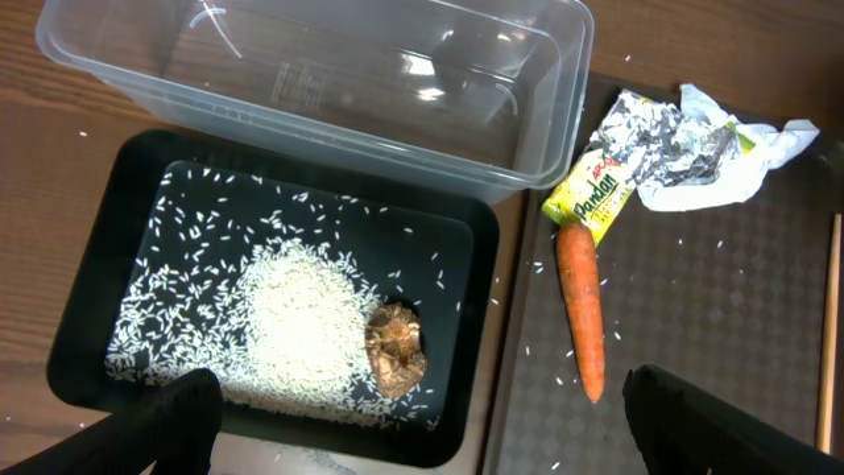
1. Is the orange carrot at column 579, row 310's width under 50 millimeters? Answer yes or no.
Yes.
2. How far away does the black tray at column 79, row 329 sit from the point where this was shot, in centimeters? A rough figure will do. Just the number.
28
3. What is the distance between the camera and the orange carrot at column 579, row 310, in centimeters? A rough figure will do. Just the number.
32
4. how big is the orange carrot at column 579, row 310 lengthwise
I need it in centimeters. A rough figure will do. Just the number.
13
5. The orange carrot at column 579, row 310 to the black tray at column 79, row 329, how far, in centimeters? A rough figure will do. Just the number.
35
